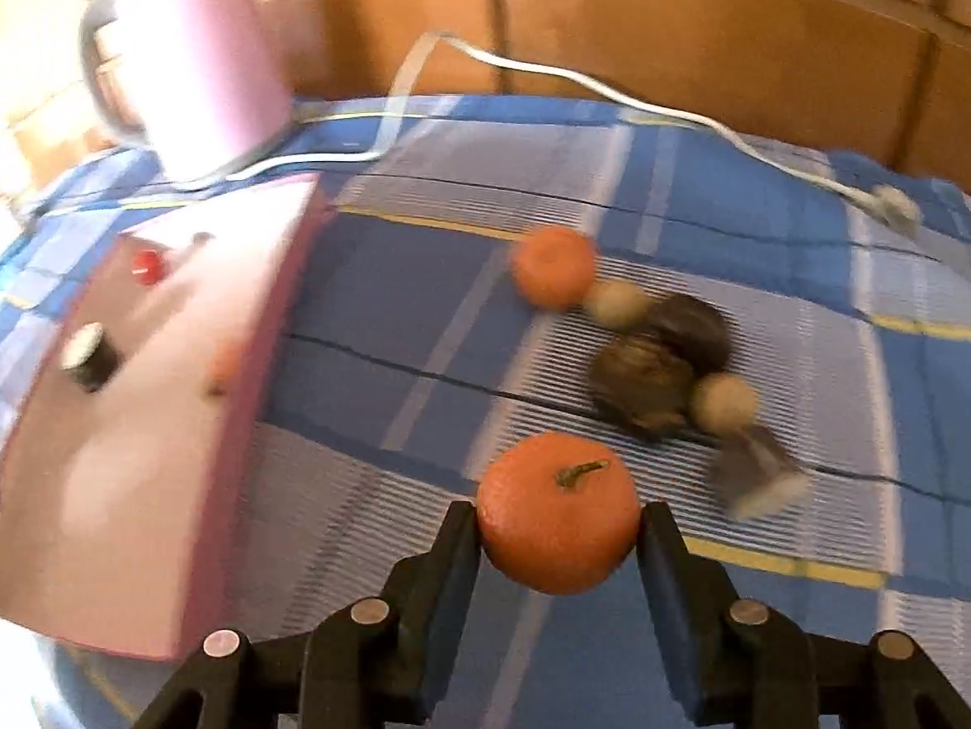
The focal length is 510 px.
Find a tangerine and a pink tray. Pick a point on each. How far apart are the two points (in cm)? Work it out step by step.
Tangerine: at (557, 501), depth ~ 10.3 cm
Pink tray: at (172, 449), depth ~ 19.1 cm
Gap across the image ~ 18.5 cm
Depth gap = 19.1 - 10.3 = 8.8 cm
Distance = sqrt(gap across the image**2 + depth gap**2) = sqrt(18.5**2 + 8.8**2) = 20.5 cm
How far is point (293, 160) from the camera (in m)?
0.361
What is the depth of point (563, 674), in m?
0.145
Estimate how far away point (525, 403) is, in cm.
21.8
